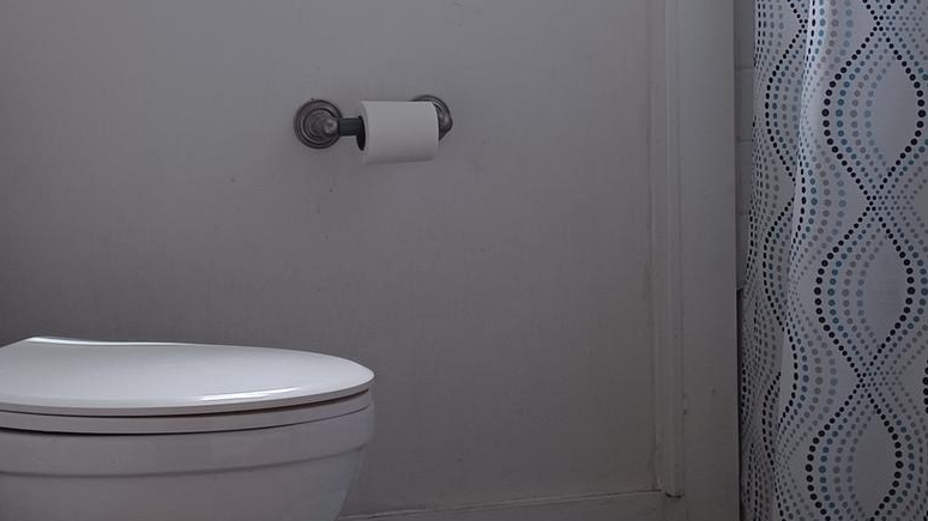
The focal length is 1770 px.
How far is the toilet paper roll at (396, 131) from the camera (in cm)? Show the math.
Edges: (363, 131), (442, 131)
Actual span ≈ 10.8 cm
Span in pixels = 442 - 363 = 79 px
Distance = focal length * actual span / span in pixels = 1770 * 10.8 / 79 = 242.0 cm
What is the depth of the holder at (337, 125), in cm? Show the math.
Edges: (292, 125), (454, 121)
Actual span ≈ 22.3 cm
Span in pixels = sqrt((454 - 292)^2 + (125 - 121)^2) = 162 px
Distance = focal length * actual span / span in pixels = 1770 * 22.3 / 162 = 243.6 cm
